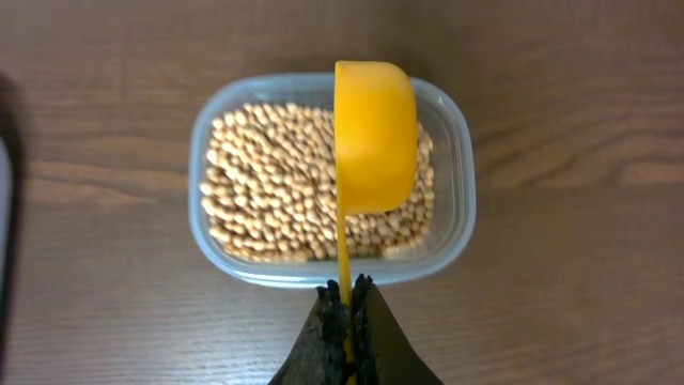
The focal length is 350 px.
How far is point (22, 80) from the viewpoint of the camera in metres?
0.27

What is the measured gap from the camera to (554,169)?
0.910 feet

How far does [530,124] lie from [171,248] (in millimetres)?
298

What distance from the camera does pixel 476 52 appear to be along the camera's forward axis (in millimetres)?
288

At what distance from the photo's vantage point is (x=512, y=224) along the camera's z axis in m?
0.27

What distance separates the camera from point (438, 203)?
222 millimetres

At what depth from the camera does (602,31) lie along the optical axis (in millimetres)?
297

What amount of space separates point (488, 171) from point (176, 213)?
0.797 feet

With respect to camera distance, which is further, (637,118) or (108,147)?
(637,118)

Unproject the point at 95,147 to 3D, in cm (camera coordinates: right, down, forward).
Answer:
(-18.5, -3.3, 26.2)

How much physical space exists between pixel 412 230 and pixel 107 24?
0.944 feet

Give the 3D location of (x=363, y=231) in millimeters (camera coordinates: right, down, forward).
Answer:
(16, 26, 219)

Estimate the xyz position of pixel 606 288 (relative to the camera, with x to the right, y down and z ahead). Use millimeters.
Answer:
(208, 76, 266)

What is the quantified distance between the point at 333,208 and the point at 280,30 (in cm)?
16.1

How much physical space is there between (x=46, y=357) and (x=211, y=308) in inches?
4.62

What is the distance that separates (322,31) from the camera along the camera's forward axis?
284 millimetres

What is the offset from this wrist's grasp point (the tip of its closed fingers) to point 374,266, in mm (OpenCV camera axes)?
(20, 8, 98)

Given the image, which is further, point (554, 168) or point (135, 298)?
point (554, 168)

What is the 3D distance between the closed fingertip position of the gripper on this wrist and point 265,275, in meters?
0.10

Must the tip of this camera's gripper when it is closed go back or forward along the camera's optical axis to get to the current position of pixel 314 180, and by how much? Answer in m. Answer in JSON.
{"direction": "forward", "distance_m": 0.127}

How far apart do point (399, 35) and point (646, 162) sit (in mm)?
228

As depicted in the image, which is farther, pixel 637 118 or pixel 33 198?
pixel 637 118

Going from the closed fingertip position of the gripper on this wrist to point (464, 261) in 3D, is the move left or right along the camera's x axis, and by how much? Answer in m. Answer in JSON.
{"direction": "right", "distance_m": 0.096}

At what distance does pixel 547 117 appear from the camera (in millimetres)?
283

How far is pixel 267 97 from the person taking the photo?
207 mm
